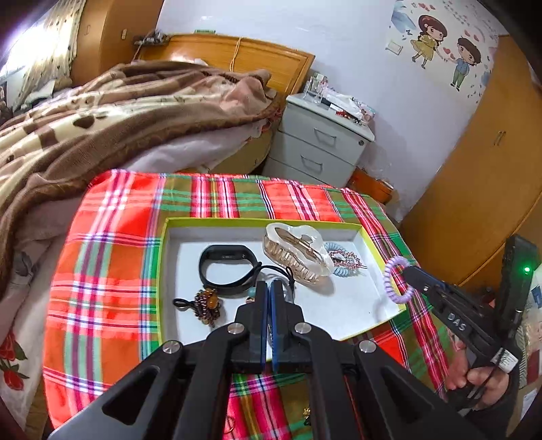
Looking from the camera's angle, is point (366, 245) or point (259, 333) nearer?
point (259, 333)

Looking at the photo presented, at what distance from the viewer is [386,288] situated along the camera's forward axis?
0.19 metres

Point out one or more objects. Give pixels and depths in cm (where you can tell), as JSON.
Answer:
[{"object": "wooden wardrobe", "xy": [474, 176]}, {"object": "black band", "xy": [225, 269]}, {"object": "yellow-rimmed white tray", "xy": [369, 244], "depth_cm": 28.9}, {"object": "purple coil hair tie", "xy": [395, 279]}, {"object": "brown bead charm", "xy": [207, 303], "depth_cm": 16.4}]

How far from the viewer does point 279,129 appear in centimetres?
82.6

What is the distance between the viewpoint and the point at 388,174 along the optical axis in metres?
1.18

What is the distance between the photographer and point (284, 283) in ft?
0.76

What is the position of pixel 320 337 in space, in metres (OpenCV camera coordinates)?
(0.020, 0.040, 0.071)

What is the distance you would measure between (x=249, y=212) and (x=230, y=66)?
1.26 meters

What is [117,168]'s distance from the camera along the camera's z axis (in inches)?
12.66

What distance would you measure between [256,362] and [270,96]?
0.94 meters

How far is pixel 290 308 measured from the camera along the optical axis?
0.304ft

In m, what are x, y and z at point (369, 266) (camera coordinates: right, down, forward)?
(0.153, 0.051, 0.286)

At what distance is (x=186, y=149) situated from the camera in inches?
17.37

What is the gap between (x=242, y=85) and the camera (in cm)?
67.9

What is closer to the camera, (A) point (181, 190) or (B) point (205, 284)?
(B) point (205, 284)

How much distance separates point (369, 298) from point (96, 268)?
13.24 inches

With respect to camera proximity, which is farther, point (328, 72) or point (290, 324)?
point (328, 72)
